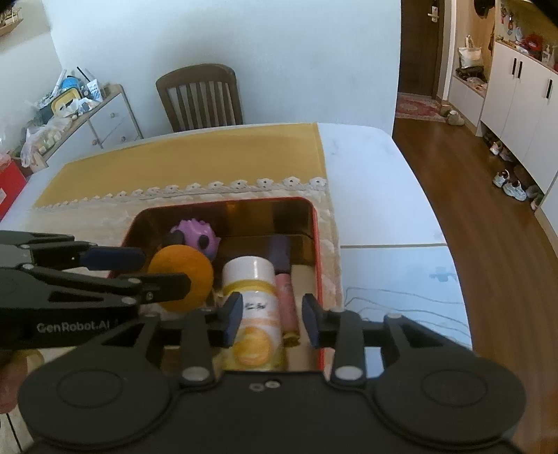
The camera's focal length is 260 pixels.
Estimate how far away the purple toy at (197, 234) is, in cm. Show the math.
Actual span ≈ 4.3 cm
Edges: (179, 223), (218, 247)
Span in pixels = √((218 - 179)² + (247 - 223)²) = 46 px
Distance from the camera = focal length × actual span / span in pixels = 260 × 4.3 / 46 = 24.3 cm
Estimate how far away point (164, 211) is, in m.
0.25
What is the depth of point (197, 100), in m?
1.01
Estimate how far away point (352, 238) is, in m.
0.27
